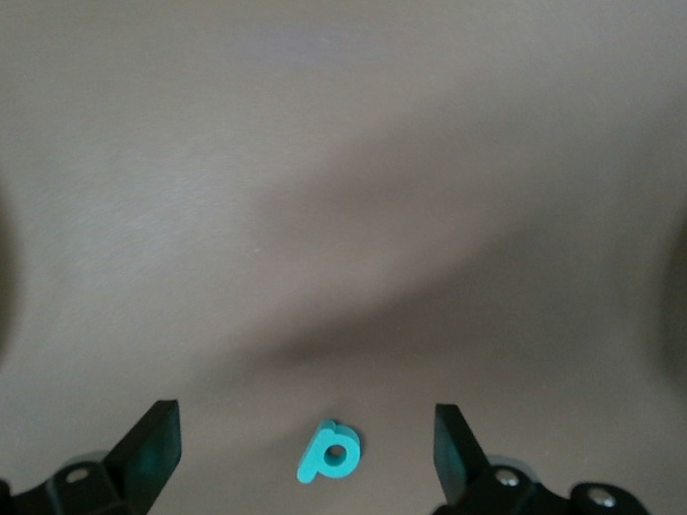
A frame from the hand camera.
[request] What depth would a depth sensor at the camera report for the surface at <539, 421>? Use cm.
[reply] 21.9
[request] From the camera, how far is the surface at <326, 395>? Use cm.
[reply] 21.4
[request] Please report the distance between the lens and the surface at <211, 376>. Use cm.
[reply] 21.1
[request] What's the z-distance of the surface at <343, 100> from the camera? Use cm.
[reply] 19.2
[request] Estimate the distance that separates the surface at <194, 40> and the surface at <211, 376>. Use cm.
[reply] 15.3
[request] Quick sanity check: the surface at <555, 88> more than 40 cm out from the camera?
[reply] No
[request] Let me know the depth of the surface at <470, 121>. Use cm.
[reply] 19.5
